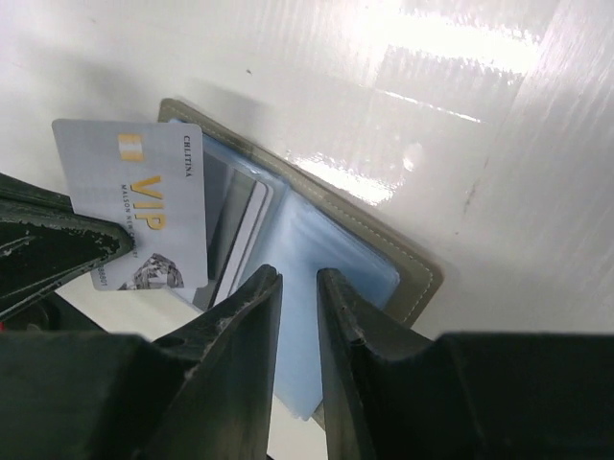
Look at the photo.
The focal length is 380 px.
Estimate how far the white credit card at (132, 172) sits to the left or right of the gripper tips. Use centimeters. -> 6.8 to the left
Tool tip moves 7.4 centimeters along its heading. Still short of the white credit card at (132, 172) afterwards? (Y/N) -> N
